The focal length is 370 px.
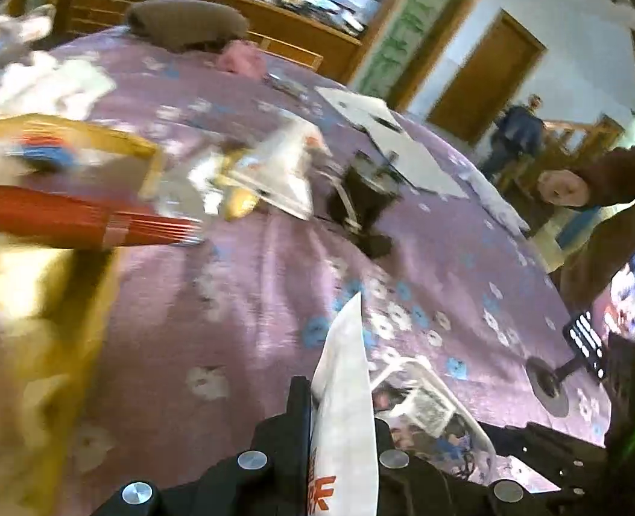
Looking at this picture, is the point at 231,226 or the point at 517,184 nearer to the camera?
the point at 231,226

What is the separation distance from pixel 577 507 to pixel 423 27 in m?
1.583

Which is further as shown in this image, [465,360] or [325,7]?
[325,7]

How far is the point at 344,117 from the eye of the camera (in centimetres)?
62.9

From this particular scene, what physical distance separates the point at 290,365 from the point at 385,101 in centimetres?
147.8

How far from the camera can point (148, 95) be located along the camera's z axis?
0.382 metres

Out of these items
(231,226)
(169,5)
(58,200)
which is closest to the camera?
(58,200)

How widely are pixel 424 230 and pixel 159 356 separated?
0.349 meters

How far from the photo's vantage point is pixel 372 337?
0.877 feet

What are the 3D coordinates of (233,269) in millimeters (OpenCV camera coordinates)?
(-58, 7, 253)

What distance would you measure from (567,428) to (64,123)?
542 mm

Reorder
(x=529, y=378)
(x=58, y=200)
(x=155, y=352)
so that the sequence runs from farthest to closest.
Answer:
(x=529, y=378) → (x=155, y=352) → (x=58, y=200)

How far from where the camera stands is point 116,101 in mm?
344

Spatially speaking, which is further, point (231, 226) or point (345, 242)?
point (345, 242)

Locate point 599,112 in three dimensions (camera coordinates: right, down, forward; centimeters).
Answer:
(362.1, -201.9, 353.2)

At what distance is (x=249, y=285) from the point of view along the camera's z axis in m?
0.250

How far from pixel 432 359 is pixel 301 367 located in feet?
0.393

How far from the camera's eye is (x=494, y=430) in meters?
0.206

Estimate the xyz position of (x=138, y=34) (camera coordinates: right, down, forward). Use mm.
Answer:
(-311, -406, 517)

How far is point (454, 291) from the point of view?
373 mm

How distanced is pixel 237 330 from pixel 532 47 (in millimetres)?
5317

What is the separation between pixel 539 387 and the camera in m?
0.324

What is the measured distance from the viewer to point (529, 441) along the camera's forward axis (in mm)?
187
